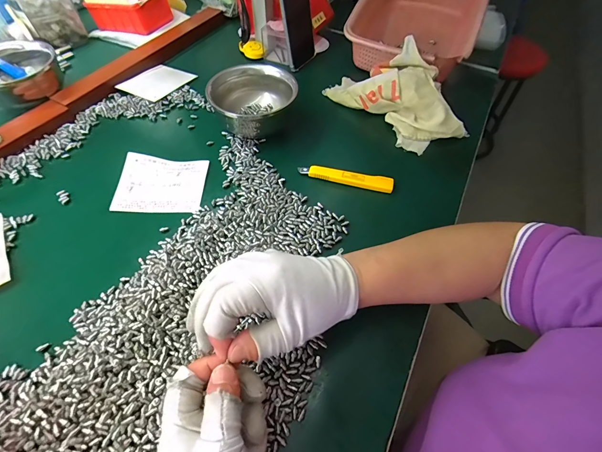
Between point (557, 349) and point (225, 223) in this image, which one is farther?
point (225, 223)

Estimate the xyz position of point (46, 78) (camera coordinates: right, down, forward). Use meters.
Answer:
(-0.393, -0.227, 0.452)

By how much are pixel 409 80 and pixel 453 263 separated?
301 mm

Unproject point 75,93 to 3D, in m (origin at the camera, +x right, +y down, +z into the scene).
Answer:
(-0.359, -0.211, 0.467)

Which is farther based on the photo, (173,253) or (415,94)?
(415,94)

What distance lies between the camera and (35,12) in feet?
1.77

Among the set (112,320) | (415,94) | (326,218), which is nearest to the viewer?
(112,320)

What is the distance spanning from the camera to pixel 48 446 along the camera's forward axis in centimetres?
23.1

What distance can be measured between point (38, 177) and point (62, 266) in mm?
162

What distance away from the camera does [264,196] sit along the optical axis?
38.3 cm

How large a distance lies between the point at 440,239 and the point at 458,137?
0.786 ft

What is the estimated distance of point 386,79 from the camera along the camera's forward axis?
457 millimetres

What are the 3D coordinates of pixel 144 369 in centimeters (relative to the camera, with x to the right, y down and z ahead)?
(-13.6, 12.5, 25.5)

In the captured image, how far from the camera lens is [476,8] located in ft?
1.75

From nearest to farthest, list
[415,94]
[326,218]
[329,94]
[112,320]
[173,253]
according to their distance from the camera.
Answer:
1. [112,320]
2. [173,253]
3. [326,218]
4. [415,94]
5. [329,94]

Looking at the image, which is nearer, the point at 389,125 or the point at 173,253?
the point at 173,253

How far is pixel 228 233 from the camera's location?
0.34 m

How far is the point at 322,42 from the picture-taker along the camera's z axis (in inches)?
24.56

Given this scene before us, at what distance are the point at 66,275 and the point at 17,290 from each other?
0.153 feet

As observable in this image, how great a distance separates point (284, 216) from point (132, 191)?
20.5cm

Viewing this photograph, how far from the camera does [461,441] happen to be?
9.27 inches

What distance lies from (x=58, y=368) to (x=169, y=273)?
0.391 ft

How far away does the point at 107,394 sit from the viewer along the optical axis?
247mm
